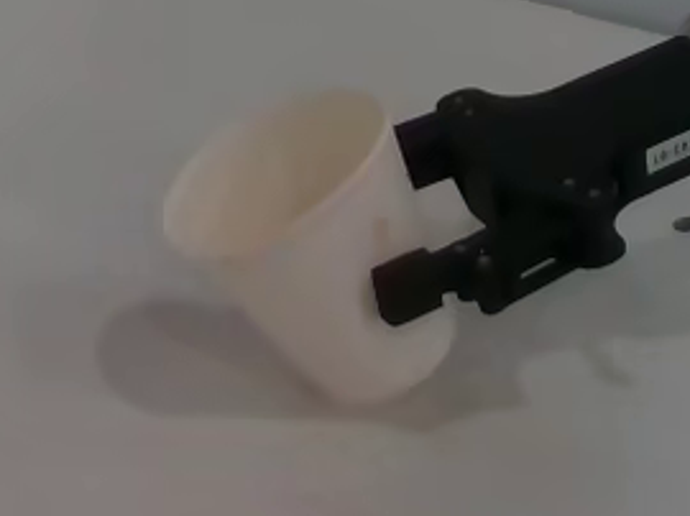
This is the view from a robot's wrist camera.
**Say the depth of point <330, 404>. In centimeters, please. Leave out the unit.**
50.0

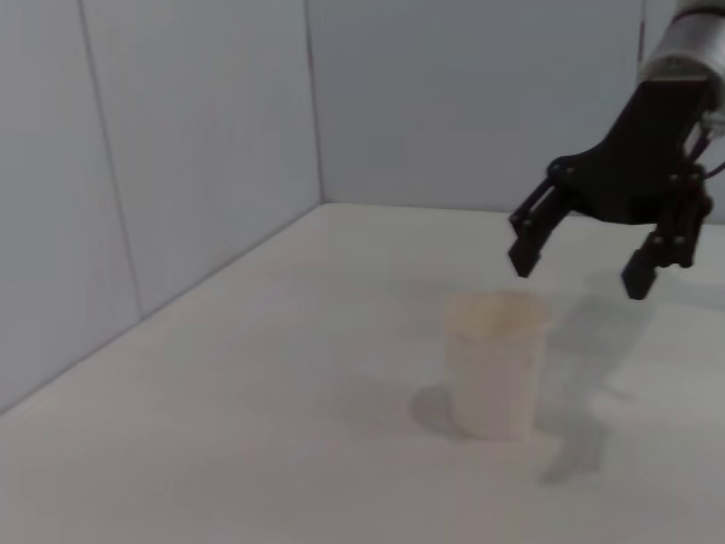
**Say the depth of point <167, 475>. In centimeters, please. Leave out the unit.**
45.6

